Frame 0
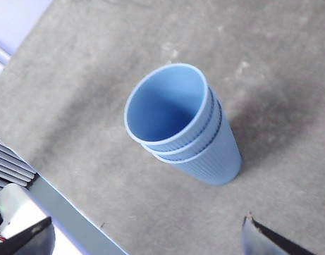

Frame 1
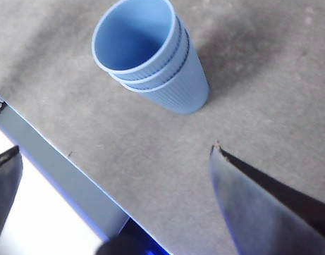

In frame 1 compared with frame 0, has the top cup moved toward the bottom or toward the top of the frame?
Toward the top

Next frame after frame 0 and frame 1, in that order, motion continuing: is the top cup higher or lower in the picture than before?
Higher

